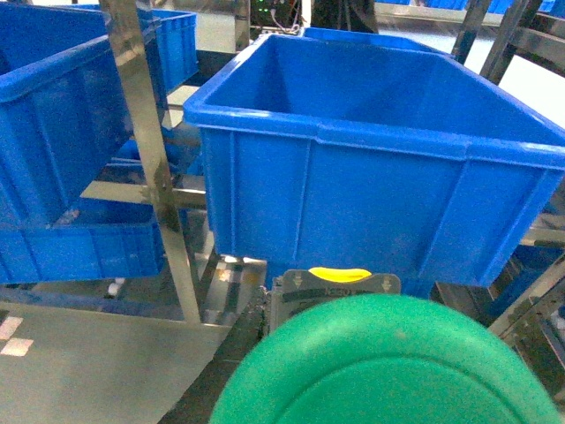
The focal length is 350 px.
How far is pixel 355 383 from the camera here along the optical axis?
6.1cm

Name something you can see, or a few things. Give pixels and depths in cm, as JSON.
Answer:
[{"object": "green button", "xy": [388, 366], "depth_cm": 6.2}]

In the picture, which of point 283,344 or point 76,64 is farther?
point 76,64

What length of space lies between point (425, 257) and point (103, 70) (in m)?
0.478

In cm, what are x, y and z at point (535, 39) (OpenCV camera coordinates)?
(60.2, -44.0, 86.7)

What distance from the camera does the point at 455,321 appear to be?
6.5cm

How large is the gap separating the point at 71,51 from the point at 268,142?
28.7 centimetres

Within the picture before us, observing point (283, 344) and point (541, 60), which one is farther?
point (541, 60)

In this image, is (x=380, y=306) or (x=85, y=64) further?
(x=85, y=64)

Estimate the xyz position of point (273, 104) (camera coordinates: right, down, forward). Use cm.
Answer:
(-3.5, -22.9, 71.3)

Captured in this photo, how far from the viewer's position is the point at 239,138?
30.6 centimetres

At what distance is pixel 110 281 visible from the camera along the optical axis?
103.7cm

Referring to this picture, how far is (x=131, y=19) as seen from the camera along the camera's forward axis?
0.357 m

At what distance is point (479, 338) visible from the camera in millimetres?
63

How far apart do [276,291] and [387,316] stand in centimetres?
3.8

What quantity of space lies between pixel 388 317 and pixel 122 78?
430mm

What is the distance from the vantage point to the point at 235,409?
0.061 meters

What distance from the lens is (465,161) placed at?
30.1 cm
